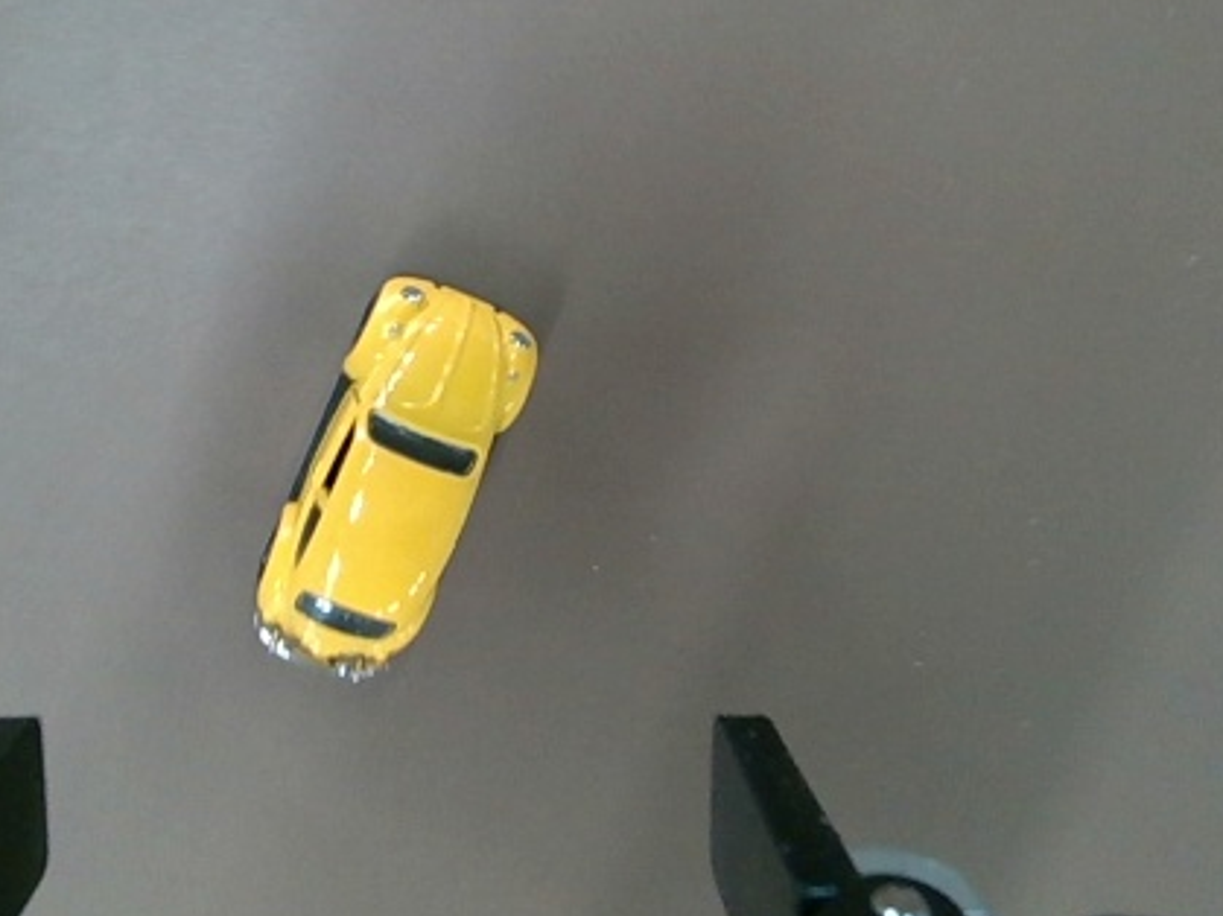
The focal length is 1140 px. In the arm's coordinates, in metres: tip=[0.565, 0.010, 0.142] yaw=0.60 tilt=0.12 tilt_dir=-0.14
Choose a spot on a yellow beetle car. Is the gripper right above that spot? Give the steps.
Yellow beetle car: at (433, 386)
Spot straight below the gripper: (367, 477)
Gap right in the image ≈ 0.017 m
Gap up in the image ≈ 0.022 m
Image right, in the arm's axes = (cos(yaw), sin(yaw)) = (cos(0.60), sin(0.60)) = (0.825, 0.565)
Image up, in the arm's axes = (-sin(yaw), cos(yaw)) = (-0.565, 0.825)
Move = gap right × image right + gap up × image up = 0.017 × (0.825, 0.565) + 0.022 × (-0.565, 0.825) = (0.002, 0.028) m
Goal = tip + move = (0.565, 0.010) + (0.002, 0.028) = (0.567, 0.038) m
Distance to move = √(0.002² + 0.028²) = 0.028 m
Lined up (within 0.02 m)? 0.028 ≥ 0.02, so no
